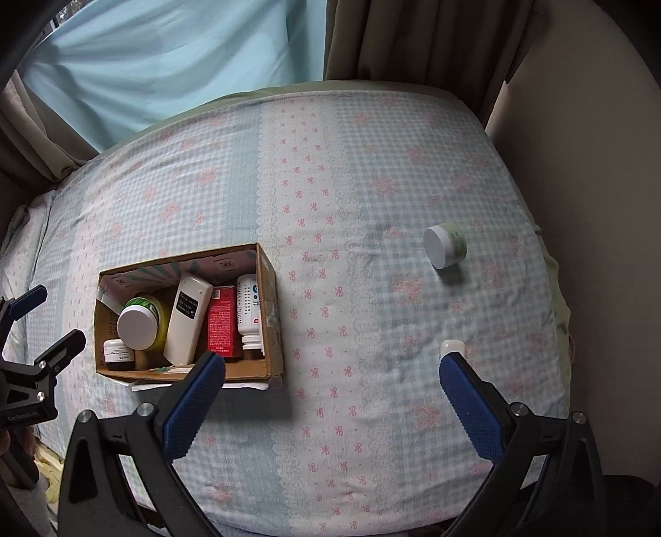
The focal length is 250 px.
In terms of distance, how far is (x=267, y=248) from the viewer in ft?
1.281

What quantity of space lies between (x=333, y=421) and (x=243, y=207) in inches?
14.47

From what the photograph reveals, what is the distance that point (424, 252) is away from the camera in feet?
1.292

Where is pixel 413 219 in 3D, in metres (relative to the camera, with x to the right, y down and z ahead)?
(0.137, -0.094, 0.408)

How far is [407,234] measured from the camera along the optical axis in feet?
1.307

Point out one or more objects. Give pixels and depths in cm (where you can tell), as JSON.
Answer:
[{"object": "white-lidded jar", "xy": [443, 245]}, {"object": "small white case", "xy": [450, 346], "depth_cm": 34.6}]

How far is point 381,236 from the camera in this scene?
0.396m

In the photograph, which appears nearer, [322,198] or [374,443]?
[374,443]

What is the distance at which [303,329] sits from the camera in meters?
0.357

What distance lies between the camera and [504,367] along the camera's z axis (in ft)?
1.104

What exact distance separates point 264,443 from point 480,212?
0.542 m

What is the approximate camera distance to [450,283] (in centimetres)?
38.4

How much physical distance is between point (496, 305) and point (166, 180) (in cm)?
68.0

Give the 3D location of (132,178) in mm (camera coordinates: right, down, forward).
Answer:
(-472, -231, 433)

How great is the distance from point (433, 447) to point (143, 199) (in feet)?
2.318

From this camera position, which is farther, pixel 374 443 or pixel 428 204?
pixel 428 204

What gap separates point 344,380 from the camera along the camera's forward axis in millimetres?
333
